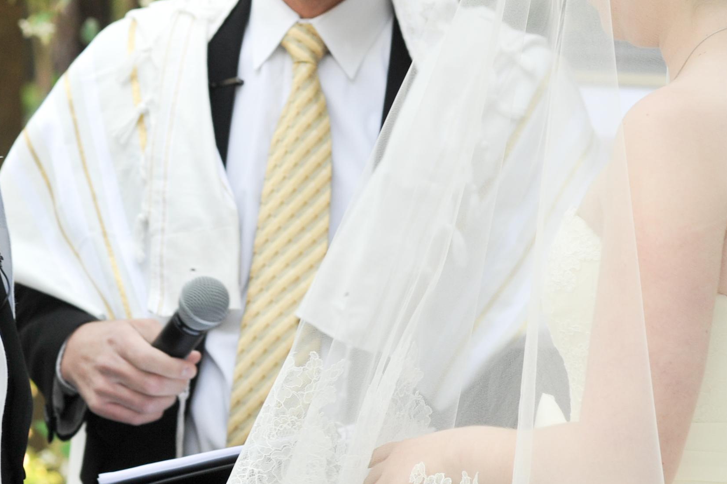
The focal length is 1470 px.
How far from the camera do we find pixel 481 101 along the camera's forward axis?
7.34ft

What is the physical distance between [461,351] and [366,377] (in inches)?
5.9

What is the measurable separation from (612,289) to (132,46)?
168 centimetres

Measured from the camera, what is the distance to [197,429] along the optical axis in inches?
121

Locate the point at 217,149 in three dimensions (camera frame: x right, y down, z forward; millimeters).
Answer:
(-317, -200, 3163)

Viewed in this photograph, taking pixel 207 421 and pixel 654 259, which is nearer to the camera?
pixel 654 259

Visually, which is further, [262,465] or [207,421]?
[207,421]

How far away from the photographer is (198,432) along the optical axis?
121 inches

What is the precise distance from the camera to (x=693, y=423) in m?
2.05

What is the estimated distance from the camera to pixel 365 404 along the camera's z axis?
218 cm

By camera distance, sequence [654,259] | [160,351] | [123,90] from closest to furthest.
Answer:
[654,259] → [160,351] → [123,90]

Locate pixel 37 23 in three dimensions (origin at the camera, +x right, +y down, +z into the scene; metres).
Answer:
(-1.04, -0.69, 4.62)

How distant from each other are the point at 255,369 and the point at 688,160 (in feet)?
4.19

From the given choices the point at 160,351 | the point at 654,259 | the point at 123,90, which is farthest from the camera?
the point at 123,90

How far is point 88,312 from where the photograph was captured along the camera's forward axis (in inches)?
125

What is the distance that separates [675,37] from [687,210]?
0.30 meters

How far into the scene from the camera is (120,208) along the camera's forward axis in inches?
127

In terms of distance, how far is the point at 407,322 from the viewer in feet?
7.19

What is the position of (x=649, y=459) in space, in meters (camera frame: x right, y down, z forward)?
(0.37, 0.28, 1.96)

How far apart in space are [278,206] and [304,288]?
0.20m

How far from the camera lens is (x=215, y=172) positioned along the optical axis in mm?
3126

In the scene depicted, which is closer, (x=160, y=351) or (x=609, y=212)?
(x=609, y=212)

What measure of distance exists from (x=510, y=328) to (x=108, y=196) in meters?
1.35
